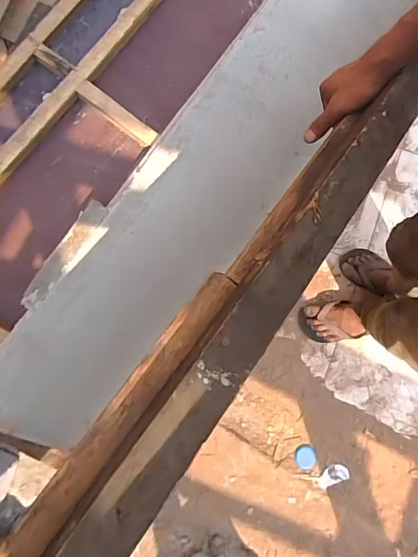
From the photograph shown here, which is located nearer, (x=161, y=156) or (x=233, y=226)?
(x=161, y=156)

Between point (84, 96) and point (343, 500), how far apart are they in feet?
3.956

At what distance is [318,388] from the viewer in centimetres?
122.9

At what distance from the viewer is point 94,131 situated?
104.0 cm

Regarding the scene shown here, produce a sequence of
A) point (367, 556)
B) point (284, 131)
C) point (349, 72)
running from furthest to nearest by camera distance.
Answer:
point (367, 556) → point (284, 131) → point (349, 72)

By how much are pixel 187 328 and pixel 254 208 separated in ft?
2.147

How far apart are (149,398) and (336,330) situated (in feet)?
2.820

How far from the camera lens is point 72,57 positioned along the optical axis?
3.683ft

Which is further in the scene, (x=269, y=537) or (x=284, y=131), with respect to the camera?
(x=269, y=537)

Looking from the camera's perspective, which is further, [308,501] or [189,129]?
[308,501]

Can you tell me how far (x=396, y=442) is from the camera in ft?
3.927

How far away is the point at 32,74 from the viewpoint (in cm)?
108.4

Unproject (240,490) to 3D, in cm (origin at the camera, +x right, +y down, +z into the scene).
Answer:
(9.9, 51.4, 122.8)

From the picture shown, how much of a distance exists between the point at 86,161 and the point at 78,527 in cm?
84.0

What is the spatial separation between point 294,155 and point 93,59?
548 mm

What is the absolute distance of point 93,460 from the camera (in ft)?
1.460

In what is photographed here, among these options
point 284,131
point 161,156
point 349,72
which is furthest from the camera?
point 284,131

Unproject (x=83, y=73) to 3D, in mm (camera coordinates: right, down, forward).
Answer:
(-293, -492, 972)

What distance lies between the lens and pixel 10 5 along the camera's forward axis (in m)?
1.152

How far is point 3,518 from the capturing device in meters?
1.345

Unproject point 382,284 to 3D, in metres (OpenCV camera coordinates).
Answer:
(0.498, 0.009, 1.172)

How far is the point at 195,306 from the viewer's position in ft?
1.509

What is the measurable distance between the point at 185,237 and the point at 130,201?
0.153 meters
